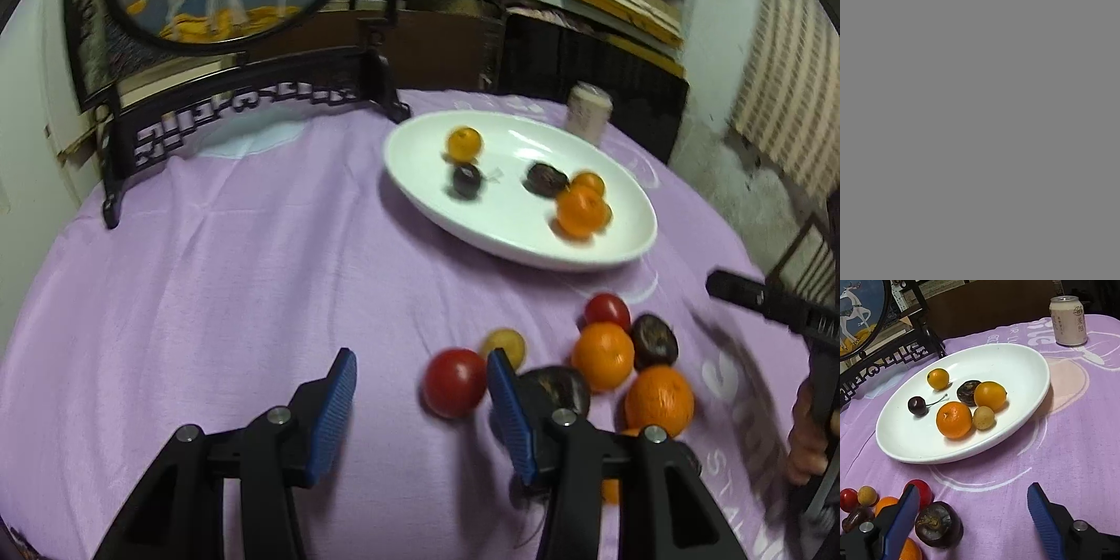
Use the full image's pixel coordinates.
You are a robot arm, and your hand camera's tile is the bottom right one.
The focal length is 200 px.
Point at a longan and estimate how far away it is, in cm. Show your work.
Position in the image: (983, 418)
Edge pixels: (980, 406), (985, 430)
Apparent size = sqrt((985 - 980)**2 + (430 - 406)**2) = 25 px
True size ~ 2.7 cm
Distance from the camera = focal length * true size / apparent size = 200 * 2.7 / 25 = 21.6 cm
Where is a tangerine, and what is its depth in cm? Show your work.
Position in the image: (954, 419)
Edge pixels: (951, 401), (957, 439)
Apparent size = sqrt((957 - 951)**2 + (439 - 401)**2) = 38 px
True size ~ 4.3 cm
Distance from the camera = focal length * true size / apparent size = 200 * 4.3 / 38 = 22.6 cm
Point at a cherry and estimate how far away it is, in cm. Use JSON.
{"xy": [917, 406], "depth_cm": 28.4}
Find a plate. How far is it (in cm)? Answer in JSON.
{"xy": [1014, 410], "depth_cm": 23.3}
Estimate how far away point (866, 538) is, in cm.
6.5
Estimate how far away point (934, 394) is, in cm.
32.9
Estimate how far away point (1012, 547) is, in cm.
13.6
